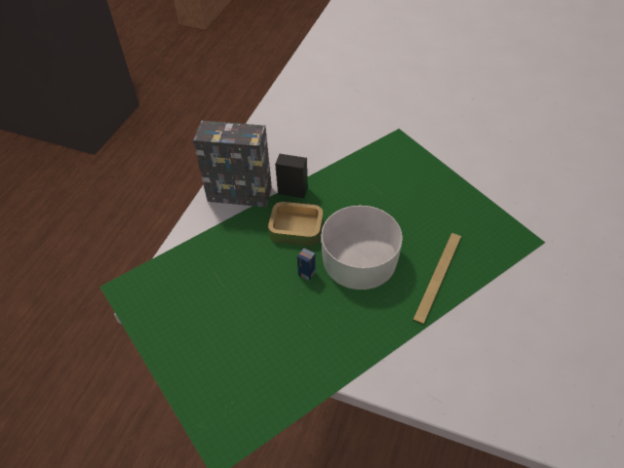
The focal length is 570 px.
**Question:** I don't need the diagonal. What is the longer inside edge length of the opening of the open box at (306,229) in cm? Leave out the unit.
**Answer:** 7.5

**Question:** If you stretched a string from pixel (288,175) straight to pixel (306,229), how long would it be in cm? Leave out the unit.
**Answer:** 10.5

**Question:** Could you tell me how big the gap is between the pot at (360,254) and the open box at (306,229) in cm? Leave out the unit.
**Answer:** 1.5

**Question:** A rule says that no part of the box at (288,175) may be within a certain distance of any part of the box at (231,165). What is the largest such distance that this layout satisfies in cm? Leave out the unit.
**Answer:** 1.5

